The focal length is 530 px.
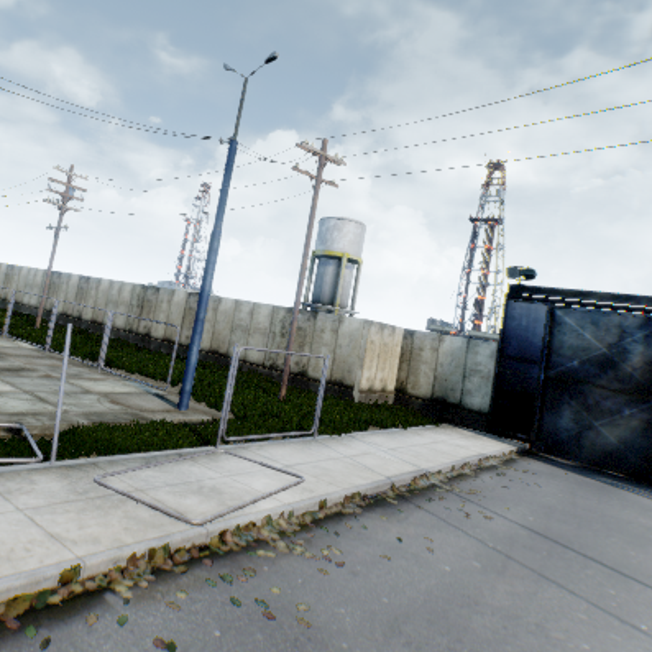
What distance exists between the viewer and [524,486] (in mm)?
15030

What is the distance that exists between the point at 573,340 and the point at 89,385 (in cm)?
1753

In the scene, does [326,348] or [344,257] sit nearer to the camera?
[326,348]

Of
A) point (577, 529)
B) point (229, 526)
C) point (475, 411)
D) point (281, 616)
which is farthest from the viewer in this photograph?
point (475, 411)

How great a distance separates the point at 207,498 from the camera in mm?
8227

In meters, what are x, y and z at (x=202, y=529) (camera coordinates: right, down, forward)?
(-1.66, 2.63, 7.07)

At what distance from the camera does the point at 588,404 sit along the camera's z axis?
831 inches

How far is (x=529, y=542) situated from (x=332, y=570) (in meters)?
4.70

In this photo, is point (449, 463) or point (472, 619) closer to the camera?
point (472, 619)

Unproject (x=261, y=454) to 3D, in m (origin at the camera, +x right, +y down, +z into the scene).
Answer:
(-1.46, 2.70, 11.60)

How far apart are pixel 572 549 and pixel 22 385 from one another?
12826 mm

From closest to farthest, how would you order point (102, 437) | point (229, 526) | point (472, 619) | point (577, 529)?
point (472, 619)
point (229, 526)
point (102, 437)
point (577, 529)

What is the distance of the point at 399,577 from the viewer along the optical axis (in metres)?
7.61

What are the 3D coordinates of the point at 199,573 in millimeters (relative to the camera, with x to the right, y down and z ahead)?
(-1517, 2851, 6346)

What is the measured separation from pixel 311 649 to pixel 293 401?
42.2 feet

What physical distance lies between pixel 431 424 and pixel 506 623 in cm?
1471

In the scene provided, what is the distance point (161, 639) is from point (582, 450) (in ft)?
63.6

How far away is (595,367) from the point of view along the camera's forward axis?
21.1 metres

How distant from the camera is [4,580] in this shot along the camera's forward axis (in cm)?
488

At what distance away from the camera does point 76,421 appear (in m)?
10.9

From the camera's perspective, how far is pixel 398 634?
6163mm

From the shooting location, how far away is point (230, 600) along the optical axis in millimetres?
5961
